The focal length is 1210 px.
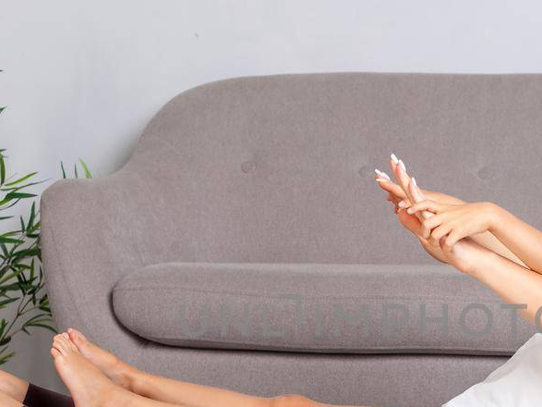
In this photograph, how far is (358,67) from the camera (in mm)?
3199

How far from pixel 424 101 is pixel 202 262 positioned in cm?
67

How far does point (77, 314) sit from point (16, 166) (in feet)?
3.37

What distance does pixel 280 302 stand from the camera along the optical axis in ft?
7.63

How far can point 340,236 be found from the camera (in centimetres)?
292

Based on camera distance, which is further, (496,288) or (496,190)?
(496,190)

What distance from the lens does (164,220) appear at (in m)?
2.82

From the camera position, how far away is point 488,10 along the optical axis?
122 inches

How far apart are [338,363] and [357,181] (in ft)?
2.37

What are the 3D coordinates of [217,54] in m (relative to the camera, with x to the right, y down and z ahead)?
(-0.14, -0.39, 3.28)

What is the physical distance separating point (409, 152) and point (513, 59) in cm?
40

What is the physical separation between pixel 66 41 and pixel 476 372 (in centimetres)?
164

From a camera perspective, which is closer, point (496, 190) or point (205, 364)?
point (205, 364)

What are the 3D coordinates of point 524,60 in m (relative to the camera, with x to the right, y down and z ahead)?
(0.64, -0.36, 3.08)

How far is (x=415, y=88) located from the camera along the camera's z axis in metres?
2.99

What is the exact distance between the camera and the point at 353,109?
3.00 meters

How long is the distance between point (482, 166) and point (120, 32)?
1072mm

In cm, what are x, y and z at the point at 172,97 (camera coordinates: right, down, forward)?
(-26, -27, 327)

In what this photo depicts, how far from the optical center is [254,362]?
2.38 m

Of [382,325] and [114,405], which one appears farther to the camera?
[382,325]

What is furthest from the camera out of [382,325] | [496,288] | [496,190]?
[496,190]

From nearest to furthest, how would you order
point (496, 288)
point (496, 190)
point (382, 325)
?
point (496, 288) < point (382, 325) < point (496, 190)

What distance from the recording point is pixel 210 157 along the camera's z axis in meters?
3.04
